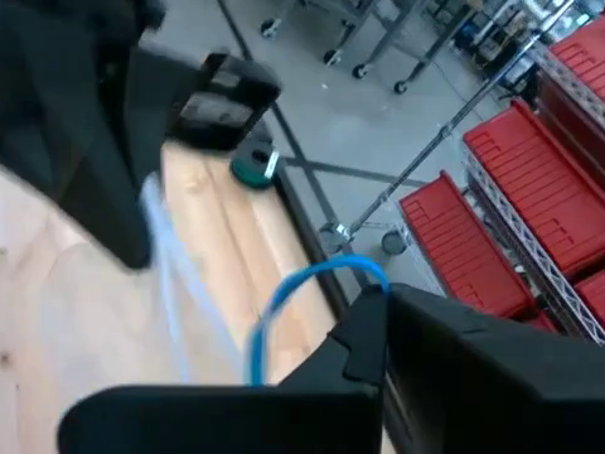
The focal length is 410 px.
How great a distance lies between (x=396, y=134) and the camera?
117.83 inches

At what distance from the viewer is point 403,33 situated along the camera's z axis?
11.500 ft

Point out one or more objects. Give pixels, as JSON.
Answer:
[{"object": "blue band", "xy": [298, 303]}]

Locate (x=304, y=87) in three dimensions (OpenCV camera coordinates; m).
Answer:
(0.020, -0.892, 2.625)

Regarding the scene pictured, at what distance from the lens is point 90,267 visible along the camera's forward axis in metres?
0.391

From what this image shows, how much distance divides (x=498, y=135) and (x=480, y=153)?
7.9 centimetres

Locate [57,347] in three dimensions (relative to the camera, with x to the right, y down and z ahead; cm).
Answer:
(-19.0, 9.4, 33.7)

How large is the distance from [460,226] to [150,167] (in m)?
1.307

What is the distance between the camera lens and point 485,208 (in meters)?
1.234

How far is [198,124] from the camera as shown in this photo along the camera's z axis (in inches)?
8.59

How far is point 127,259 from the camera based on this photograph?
0.455ft

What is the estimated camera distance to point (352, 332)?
0.241 ft

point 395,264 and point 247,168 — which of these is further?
point 395,264

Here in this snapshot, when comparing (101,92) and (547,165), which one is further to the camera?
(547,165)

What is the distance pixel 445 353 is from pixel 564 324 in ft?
4.171

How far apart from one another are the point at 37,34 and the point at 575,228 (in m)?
1.199

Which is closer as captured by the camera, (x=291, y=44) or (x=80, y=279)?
(x=80, y=279)

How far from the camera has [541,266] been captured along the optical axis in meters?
1.018
